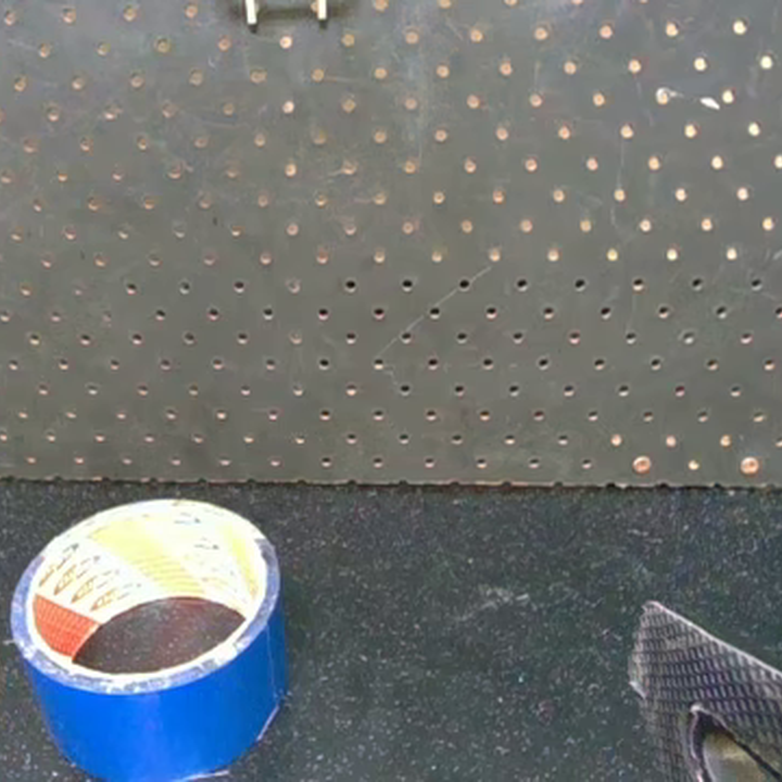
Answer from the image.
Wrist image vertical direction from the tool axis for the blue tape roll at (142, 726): Down.
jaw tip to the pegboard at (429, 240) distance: 0.246 m.
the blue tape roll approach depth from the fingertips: 0.070 m.
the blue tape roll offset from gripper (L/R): 0.055 m to the left.
